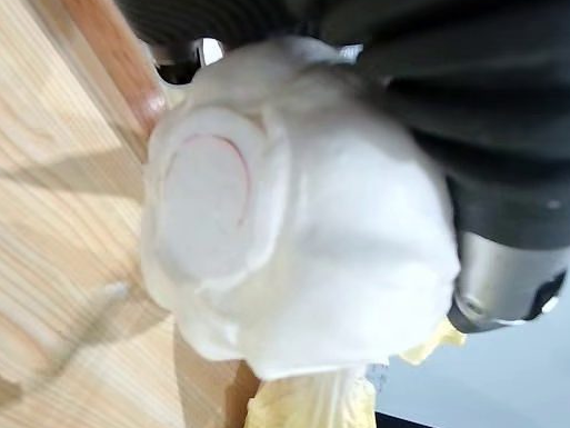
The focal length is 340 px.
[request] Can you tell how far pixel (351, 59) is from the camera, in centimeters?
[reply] Roughly 7.3 centimeters.
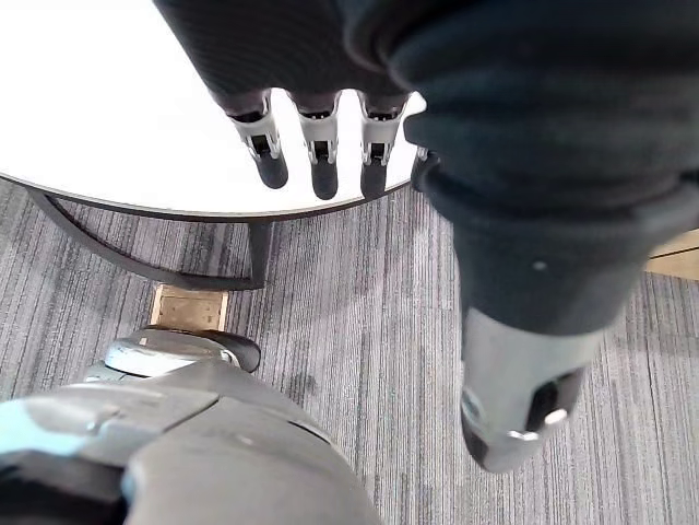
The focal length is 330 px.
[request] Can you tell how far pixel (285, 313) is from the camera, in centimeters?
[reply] Roughly 69.7 centimeters.
